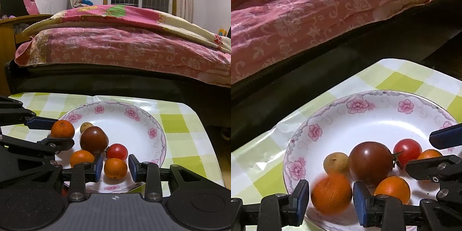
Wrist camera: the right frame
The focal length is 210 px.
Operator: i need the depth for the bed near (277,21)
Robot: About 279 mm
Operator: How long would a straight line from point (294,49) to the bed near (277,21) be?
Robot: About 52 mm
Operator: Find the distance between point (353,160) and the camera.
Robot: About 179 mm
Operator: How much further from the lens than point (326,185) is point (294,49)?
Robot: About 167 mm
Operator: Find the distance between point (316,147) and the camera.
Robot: About 232 mm
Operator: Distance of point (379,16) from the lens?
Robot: About 397 mm
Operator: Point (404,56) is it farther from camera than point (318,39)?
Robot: Yes
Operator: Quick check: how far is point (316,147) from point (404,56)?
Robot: About 364 mm
